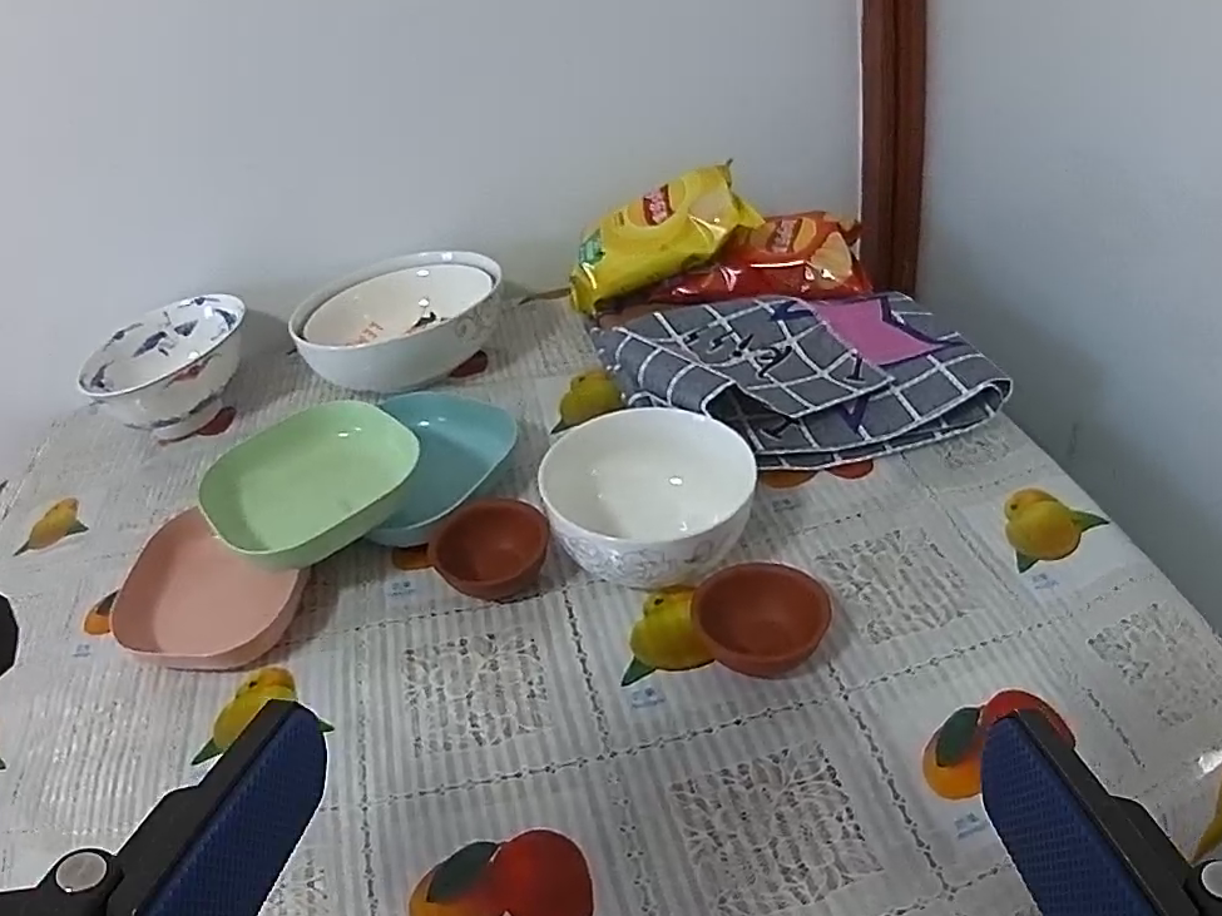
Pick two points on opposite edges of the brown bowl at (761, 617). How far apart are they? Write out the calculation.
Physical span ≈ 6.9 cm
Opposite edges: (693, 620), (830, 620)
Apparent span = 830 - 693 = 137 px
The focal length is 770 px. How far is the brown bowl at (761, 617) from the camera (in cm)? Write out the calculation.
Distance = focal length · physical span / apparent span = 770 · 6.9 / 137 = 38.8 cm
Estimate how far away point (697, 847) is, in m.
0.316
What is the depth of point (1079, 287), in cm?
57.7
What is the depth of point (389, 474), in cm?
47.0
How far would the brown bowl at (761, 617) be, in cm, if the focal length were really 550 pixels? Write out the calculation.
Distance = focal length · physical span / apparent span = 550 · 6.9 / 137 = 27.7 cm
